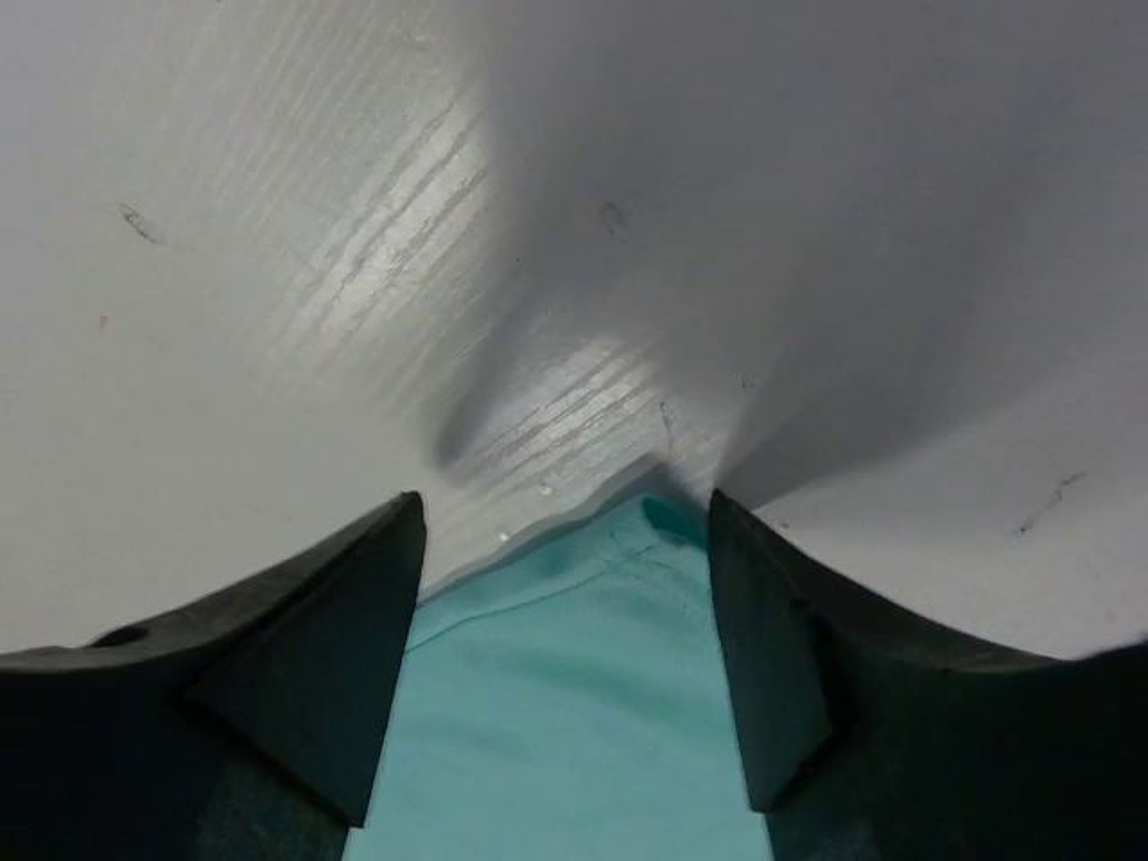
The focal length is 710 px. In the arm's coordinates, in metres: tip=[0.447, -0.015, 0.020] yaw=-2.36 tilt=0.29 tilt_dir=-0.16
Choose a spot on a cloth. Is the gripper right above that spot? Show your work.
Cloth: at (560, 730)
Where the gripper would land: (568, 497)
Gap right in the picture ≈ -0.006 m
Gap up in the picture ≈ -0.098 m
Picture right, in the arm's axes = (cos(yaw), sin(yaw)) = (cos(-2.36), sin(-2.36)) = (-0.710, -0.704)
Picture up, in the arm's axes = (-sin(yaw), cos(yaw)) = (0.704, -0.710)
Move = gap right * picture right + gap up * picture up = -0.006 * (-0.710, -0.704) + (-0.098) * (0.704, -0.710) = (-0.065, 0.074) m
New position = tip + move = (0.447, -0.015) + (-0.065, 0.074) = (0.382, 0.059) m
Length of the move = sqrt((-0.065)^2 + 0.074^2) = 0.098 m
Lined up (within 0.02 m)? 0.098 >= 0.02, so no
